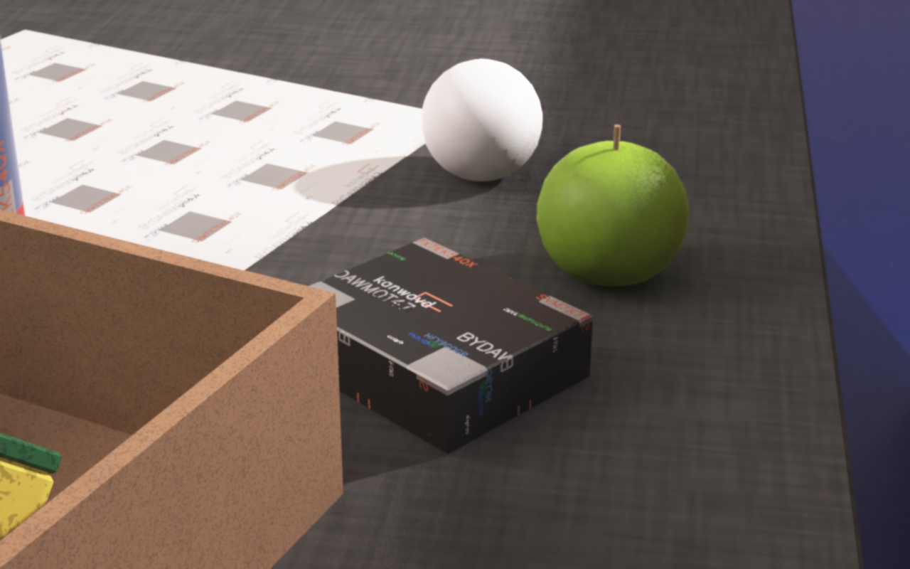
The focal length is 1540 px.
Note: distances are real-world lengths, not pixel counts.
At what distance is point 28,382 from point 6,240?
56 millimetres

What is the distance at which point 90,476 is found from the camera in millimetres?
386

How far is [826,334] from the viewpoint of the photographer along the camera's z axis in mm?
602

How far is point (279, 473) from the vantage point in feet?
1.526

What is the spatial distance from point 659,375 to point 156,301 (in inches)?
7.51

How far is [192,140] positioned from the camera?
774 mm

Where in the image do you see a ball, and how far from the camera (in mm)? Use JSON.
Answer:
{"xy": [481, 120], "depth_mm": 695}

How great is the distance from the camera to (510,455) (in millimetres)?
528

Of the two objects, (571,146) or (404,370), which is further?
(571,146)

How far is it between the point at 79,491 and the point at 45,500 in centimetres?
4.6

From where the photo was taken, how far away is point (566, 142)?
2.538 feet

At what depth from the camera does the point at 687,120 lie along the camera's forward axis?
2.626 feet

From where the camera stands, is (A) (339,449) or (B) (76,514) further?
(A) (339,449)

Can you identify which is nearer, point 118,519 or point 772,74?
point 118,519

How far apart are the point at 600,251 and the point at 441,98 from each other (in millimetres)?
136

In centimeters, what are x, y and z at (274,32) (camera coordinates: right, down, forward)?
(-10.8, -15.1, 92.4)

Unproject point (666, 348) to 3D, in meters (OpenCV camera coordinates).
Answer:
(0.081, 0.024, 0.593)

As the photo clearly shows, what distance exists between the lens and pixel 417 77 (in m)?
0.857
